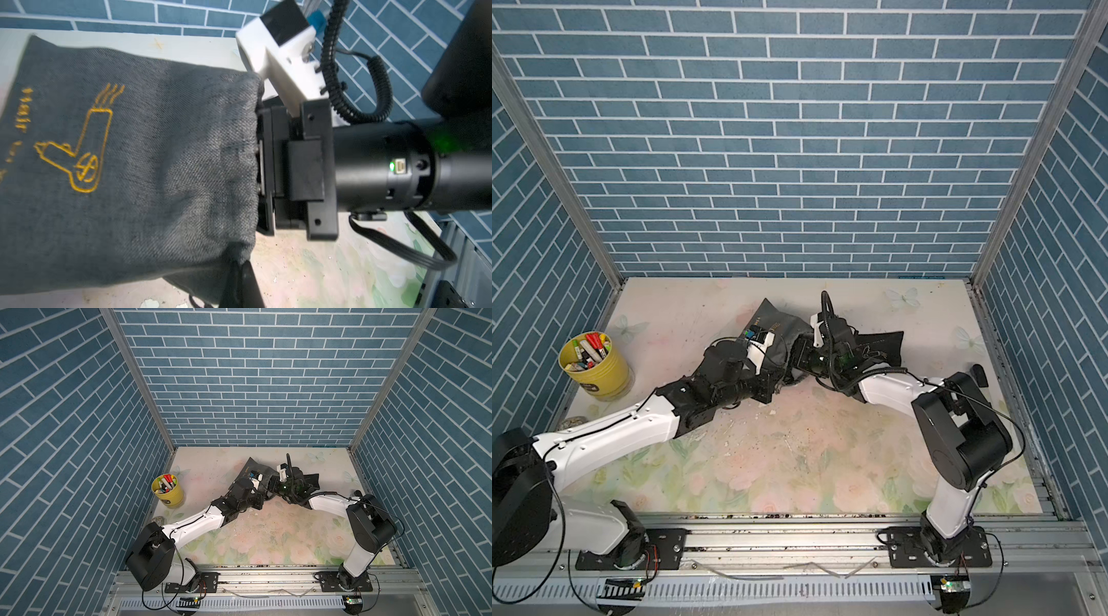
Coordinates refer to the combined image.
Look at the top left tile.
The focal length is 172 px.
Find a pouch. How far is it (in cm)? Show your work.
Location: (133, 159)
Edge pixels: (123, 282), (134, 54)
Size in the image = √((134 - 123)² + (282 - 54)²) = 228 px
Actual size ≈ 13.5 cm
Depth = focal length · actual size / size in the image = 172 · 13.5 / 228 = 10.2 cm
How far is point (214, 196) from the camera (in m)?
0.091
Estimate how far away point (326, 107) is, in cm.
8.6
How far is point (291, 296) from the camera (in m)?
0.248
